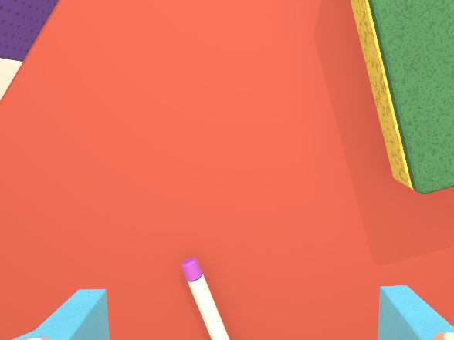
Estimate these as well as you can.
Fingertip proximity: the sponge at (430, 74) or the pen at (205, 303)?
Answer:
The fingertips lie closer to one of the sponge at (430, 74) and the pen at (205, 303): the pen.
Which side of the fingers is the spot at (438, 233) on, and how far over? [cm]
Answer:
Relative to the jaws, the side-to-side position of the spot at (438, 233) is 9.5 cm to the right.
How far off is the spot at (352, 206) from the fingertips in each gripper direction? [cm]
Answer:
The gripper-frame move from the fingertips to the spot at (352, 206) is 5.3 cm to the right, 1.8 cm up and 6.8 cm forward.
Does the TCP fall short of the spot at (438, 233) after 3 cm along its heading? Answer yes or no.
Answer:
Yes
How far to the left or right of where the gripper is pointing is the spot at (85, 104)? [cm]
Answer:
The off-center distance of the spot at (85, 104) from the gripper centerline is 7.4 cm to the left.
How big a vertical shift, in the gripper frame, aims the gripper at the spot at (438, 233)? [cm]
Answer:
In the wrist camera image, the vertical offset of the spot at (438, 233) from the gripper's pointing line is 0.4 cm up.
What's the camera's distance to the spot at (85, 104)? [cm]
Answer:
The estimated depth of the spot at (85, 104) from the camera is 17.6 cm.
